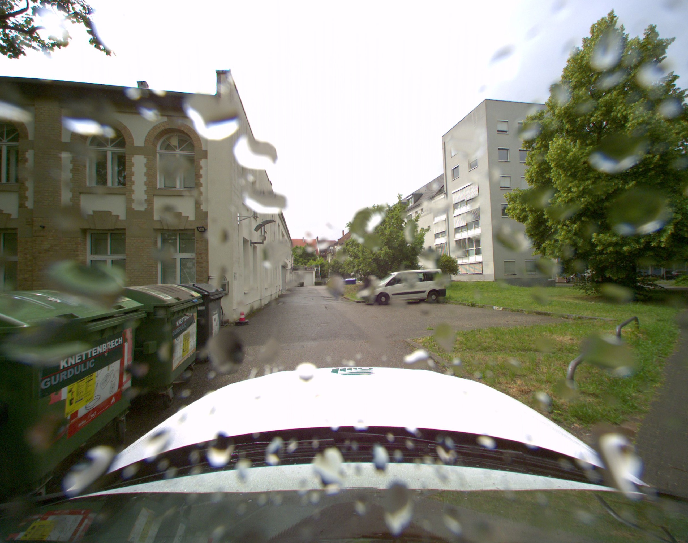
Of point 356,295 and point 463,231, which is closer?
point 356,295

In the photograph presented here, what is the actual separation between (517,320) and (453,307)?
3707 mm

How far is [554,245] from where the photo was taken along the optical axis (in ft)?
41.3

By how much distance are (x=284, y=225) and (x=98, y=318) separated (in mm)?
31823

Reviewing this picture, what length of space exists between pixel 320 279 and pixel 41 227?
68842 millimetres

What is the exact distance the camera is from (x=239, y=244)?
995 centimetres

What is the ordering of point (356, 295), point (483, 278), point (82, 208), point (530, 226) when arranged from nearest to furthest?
point (82, 208)
point (530, 226)
point (356, 295)
point (483, 278)

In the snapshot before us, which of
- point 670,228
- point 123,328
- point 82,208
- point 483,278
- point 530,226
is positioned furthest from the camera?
point 483,278

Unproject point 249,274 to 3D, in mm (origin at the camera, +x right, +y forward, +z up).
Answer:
(-4498, 11598, -219)

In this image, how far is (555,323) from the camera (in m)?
6.25

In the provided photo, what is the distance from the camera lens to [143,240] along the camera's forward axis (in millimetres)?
8589

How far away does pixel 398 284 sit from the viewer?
14554mm

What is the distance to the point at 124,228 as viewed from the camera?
848 centimetres

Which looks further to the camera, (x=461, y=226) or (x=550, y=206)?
(x=461, y=226)

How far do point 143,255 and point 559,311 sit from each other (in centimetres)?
1360

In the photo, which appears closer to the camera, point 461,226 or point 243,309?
point 243,309

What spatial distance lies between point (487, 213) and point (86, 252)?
31136 millimetres

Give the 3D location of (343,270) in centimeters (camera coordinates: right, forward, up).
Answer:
(-149, 7069, -2)

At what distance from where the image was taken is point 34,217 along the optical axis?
26.4 feet

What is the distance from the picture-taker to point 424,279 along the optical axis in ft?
48.6

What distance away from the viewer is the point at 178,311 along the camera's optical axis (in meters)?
3.15

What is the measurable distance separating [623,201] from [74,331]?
16799 millimetres

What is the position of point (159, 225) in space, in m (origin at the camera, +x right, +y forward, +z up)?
(-6.38, 8.67, 1.47)
